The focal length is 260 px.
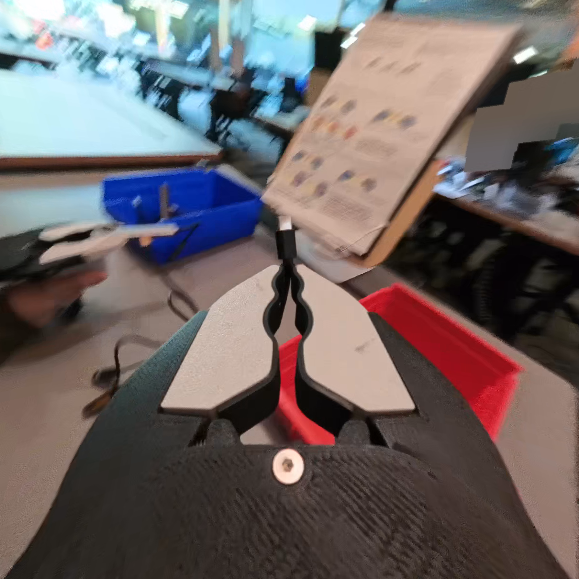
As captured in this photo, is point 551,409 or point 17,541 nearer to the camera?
point 17,541

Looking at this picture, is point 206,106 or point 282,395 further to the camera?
point 206,106

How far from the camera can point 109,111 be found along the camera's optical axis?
3.822ft

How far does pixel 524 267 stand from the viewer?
1565mm

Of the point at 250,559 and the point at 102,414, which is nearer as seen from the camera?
the point at 250,559

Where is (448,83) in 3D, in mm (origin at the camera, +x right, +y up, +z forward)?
(282, 365, 458)

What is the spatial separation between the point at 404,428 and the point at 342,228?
49.9 centimetres

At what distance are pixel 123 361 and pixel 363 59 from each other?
721 mm

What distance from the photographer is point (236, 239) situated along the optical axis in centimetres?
65.6

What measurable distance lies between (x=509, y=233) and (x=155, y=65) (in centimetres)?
408.3

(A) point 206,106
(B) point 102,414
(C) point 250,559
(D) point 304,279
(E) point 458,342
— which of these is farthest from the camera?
(A) point 206,106

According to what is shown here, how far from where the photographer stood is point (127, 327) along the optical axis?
15.83 inches

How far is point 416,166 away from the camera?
1.538ft

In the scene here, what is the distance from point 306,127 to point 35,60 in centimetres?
285.2

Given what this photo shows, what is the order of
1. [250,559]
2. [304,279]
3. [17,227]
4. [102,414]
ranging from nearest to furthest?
[250,559] < [102,414] < [304,279] < [17,227]

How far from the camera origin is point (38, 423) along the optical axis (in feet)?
0.943

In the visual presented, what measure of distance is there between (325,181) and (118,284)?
0.450 m

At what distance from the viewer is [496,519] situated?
0.047m

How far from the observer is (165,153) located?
0.890m

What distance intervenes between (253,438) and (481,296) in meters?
1.688

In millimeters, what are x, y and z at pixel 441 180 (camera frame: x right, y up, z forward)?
(985, 706, 1681)

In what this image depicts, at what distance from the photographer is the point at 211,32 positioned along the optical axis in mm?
2373

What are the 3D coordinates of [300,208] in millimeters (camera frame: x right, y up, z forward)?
(24, 179, 574)
